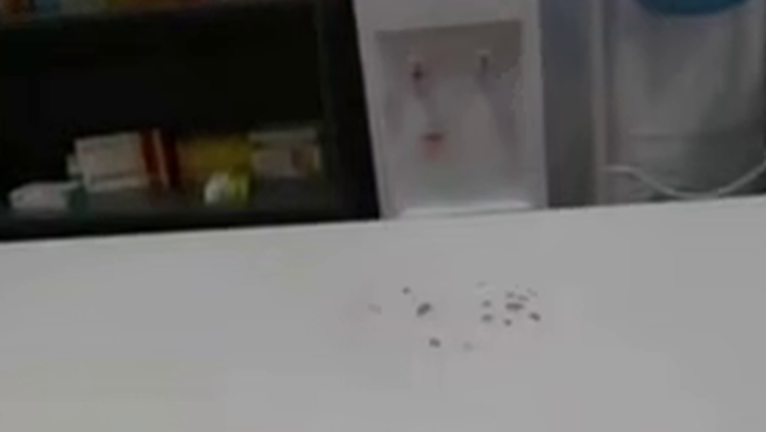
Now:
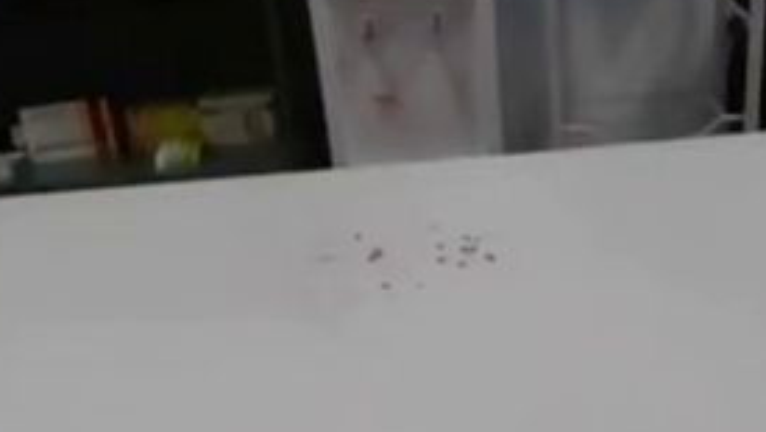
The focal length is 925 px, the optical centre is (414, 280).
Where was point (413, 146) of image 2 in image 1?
[458, 184]
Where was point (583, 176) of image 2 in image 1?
[627, 234]
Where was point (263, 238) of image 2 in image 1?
[314, 289]
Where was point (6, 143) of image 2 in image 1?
[62, 172]
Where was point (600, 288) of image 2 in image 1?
[642, 351]
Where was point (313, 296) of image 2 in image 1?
[362, 351]
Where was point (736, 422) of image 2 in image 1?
out of view
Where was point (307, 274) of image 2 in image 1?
[357, 327]
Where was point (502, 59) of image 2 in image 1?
[548, 98]
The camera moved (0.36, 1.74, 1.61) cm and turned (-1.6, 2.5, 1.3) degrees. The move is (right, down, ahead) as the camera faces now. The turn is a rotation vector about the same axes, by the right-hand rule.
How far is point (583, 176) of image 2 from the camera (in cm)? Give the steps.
Same point in image 1: (627, 234)
Lens distortion: small
Without the rotation = (627, 234) rotated by (1.6, -2.5, -1.3) degrees = (584, 204)
Disparity in y = 204 - 176 = 28 px
Pixels from centre = 204 - 280 = -76 px
Depth = (focal length * move down - pixels from centre * move ahead) / disparity = (925 * 1.74 - (-76) * 1.61) / 28 = (1609.5 - (-122.36)) / 28 = 1731.86 / 28 = 61.9 cm
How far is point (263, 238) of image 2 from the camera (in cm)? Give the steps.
Same point in image 1: (314, 289)
Lens distortion: small
Without the rotation = (314, 289) rotated by (1.6, -2.5, -1.3) degrees = (273, 266)
Disparity in y = 266 - 238 = 28 px
Pixels from centre = 266 - 280 = -14 px
Depth = (focal length * move down - pixels from centre * move ahead) / disparity = (925 * 1.74 - (-14) * 1.61) / 28 = (1609.5 - (-22.54)) / 28 = 1632.04 / 28 = 58.3 cm
